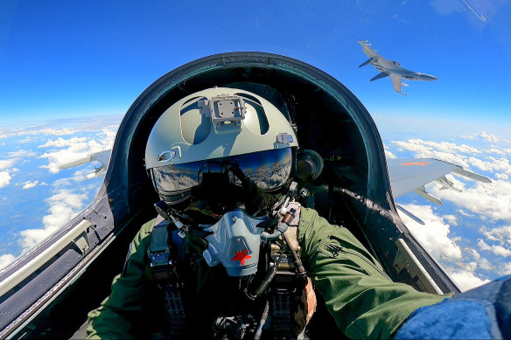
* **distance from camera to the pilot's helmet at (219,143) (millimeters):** 492
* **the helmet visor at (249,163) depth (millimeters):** 505
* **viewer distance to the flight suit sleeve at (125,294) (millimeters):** 524
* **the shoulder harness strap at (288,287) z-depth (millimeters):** 525
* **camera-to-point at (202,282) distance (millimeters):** 559
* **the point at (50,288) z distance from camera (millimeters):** 548
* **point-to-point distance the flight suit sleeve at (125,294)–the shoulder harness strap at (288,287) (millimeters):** 307
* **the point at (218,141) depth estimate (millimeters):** 494
